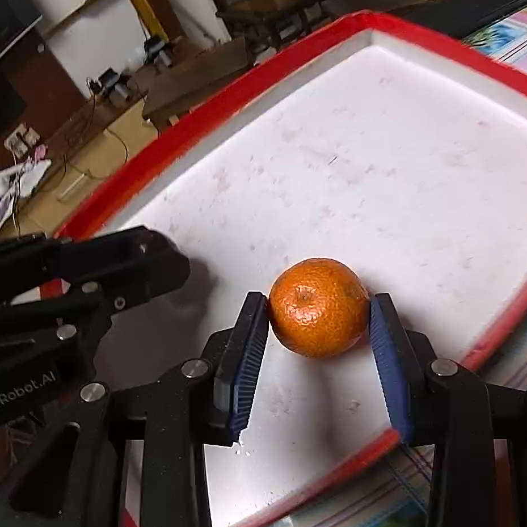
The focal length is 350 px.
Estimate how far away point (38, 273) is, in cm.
13.0
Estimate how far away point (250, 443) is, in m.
0.120
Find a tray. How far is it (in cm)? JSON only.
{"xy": [384, 148], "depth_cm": 19.1}
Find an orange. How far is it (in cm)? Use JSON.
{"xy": [317, 302], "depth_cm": 11.4}
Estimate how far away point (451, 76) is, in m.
0.207
